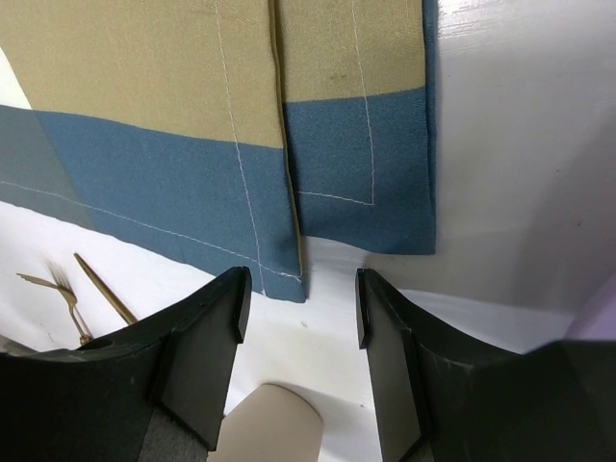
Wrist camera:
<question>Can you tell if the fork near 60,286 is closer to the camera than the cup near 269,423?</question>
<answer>no</answer>
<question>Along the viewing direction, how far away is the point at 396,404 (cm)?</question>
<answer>approximately 8 centimeters</answer>
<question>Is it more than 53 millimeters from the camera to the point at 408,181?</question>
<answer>yes</answer>
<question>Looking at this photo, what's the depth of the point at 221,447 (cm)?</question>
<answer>approximately 20 centimeters</answer>
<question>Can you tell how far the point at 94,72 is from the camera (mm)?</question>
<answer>approximately 152 millimeters</answer>
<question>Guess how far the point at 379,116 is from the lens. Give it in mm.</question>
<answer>approximately 107 millimeters</answer>
